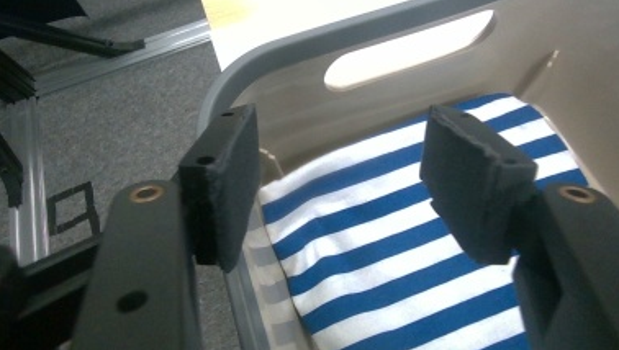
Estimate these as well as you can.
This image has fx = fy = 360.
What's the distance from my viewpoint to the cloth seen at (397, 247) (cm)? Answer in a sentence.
Along the camera's viewing axis, the cloth seen at (397, 247) is 16.2 centimetres out.
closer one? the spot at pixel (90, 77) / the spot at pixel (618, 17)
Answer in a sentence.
In this photo, of the spot at pixel (90, 77) and the spot at pixel (618, 17), the one closer to the camera is the spot at pixel (618, 17).
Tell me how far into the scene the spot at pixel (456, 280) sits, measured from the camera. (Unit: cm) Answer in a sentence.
The spot at pixel (456, 280) is at a depth of 15.5 centimetres.
